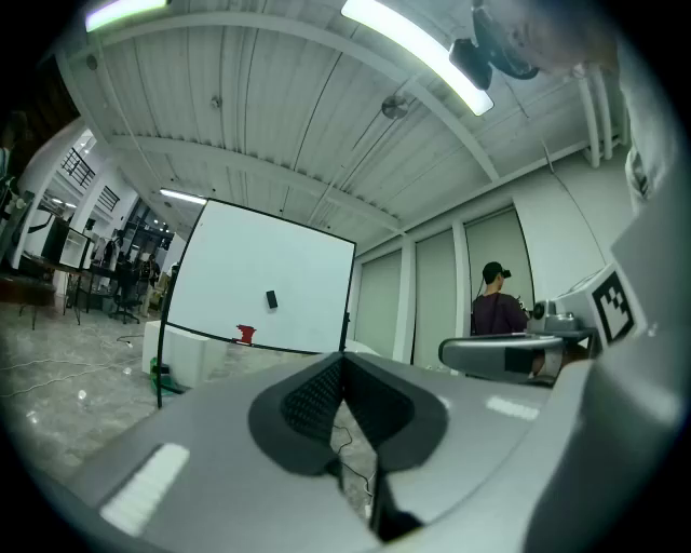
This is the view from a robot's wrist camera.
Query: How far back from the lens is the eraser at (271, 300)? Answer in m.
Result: Looks like 0.927m.
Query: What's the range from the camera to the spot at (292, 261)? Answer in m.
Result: Close to 1.046m.
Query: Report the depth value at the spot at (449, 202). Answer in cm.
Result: The spot at (449, 202) sits about 186.9cm away.
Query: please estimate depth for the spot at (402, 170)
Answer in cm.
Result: 169.9cm.
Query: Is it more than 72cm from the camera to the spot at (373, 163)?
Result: Yes.
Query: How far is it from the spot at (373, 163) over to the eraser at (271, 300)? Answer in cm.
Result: Approximately 183.3cm.
